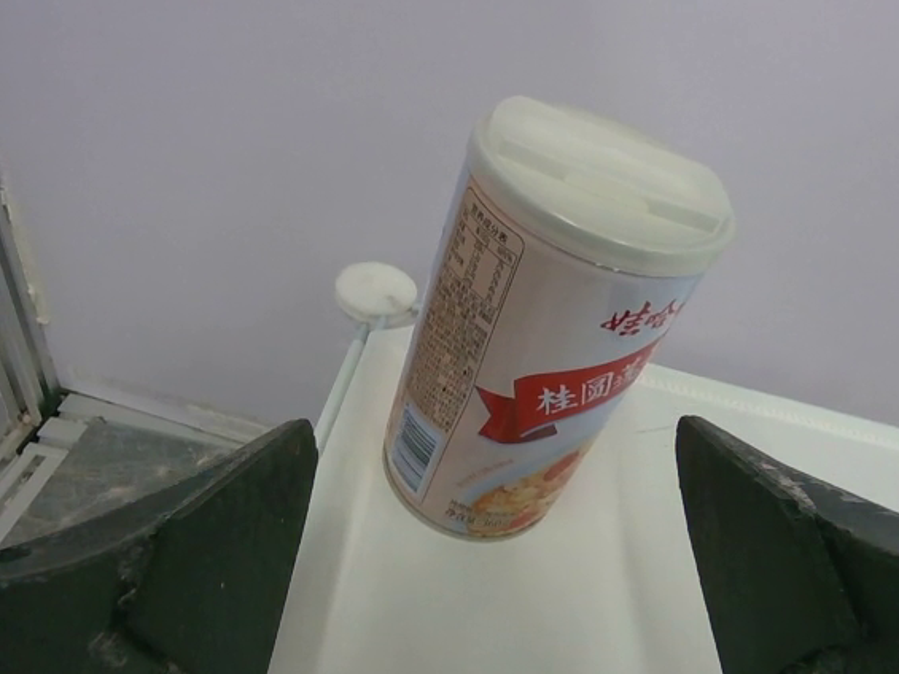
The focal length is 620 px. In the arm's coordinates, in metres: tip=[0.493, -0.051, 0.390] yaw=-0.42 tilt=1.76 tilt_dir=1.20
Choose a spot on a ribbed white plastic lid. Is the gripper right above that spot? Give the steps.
Ribbed white plastic lid: at (600, 189)
Going straight down, the gripper lands at: (438, 574)
Gap right in the picture ≈ 0.010 m
Gap up in the picture ≈ 0.025 m
Picture right, in the arm's axes = (cos(yaw), sin(yaw)) = (cos(-0.42), sin(-0.42)) = (0.913, -0.408)
Picture up, in the arm's axes = (-sin(yaw), cos(yaw)) = (0.408, 0.913)
Move = gap right × picture right + gap up × picture up = 0.010 × (0.913, -0.408) + 0.025 × (0.408, 0.913) = (0.019, 0.019) m
New position = tip + move = (0.493, -0.051) + (0.019, 0.019) = (0.512, -0.032) m
Length of the move = √(0.019² + 0.019²) = 0.027 m
Lined up (within 0.02 m)? 0.027 ≥ 0.02, so no
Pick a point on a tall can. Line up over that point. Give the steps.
Tall can: at (583, 232)
Going straight down, the gripper lands at: (438, 574)
Gap right in the picture ≈ 0.005 m
Gap up in the picture ≈ 0.011 m
Picture right, in the arm's axes = (cos(yaw), sin(yaw)) = (cos(-0.42), sin(-0.42)) = (0.913, -0.408)
Picture up, in the arm's axes = (-sin(yaw), cos(yaw)) = (0.408, 0.913)
Move = gap right × picture right + gap up × picture up = 0.005 × (0.913, -0.408) + 0.011 × (0.408, 0.913) = (0.009, 0.008) m
New position = tip + move = (0.493, -0.051) + (0.009, 0.008) = (0.502, -0.043) m
Length of the move = √(0.009² + 0.008²) = 0.012 m
Lined up to begin with (within 0.02 m)? 0.012 < 0.02, so yes
